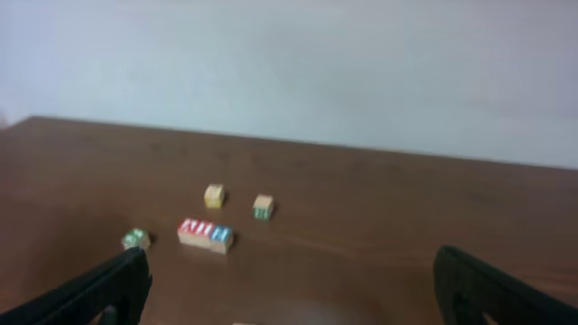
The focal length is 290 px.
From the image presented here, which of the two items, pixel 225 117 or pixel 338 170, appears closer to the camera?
pixel 338 170

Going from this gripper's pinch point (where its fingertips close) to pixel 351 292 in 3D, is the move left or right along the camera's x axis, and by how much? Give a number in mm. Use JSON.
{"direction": "right", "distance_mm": 98}

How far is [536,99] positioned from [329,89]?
1.461 ft

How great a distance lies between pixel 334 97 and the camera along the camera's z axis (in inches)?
28.88

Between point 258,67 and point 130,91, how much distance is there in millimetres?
427

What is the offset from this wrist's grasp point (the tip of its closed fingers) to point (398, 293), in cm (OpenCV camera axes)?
(16.7, 16.1, 33.6)

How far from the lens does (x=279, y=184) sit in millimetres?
644

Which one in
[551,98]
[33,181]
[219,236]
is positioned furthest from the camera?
[33,181]

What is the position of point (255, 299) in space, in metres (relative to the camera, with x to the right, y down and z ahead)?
(-0.046, 0.203, 0.430)

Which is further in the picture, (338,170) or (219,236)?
(338,170)

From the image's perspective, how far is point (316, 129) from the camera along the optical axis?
0.791 m

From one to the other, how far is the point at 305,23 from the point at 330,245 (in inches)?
19.05

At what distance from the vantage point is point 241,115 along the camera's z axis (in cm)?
82.6

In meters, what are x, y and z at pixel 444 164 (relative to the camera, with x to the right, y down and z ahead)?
(0.375, 0.008, 0.690)

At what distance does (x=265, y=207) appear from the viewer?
54.6 cm

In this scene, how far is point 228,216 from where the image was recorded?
0.569 metres

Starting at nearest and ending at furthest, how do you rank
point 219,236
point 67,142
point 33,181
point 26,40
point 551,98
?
1. point 219,236
2. point 551,98
3. point 33,181
4. point 67,142
5. point 26,40

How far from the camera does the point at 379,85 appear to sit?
690 millimetres

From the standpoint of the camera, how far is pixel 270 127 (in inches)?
32.46

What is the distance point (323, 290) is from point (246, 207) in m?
0.227

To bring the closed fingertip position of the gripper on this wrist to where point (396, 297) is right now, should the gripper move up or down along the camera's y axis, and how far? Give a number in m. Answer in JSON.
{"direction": "down", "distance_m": 0.165}

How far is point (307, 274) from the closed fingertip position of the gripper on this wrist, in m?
0.395

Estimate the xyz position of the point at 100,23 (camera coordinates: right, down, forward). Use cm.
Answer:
(-50.5, -37.6, 78.9)

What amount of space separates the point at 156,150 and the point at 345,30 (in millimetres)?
554

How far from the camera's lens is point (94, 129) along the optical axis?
34.44 inches

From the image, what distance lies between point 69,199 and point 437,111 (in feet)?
2.771

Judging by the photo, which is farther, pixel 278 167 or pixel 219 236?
pixel 278 167
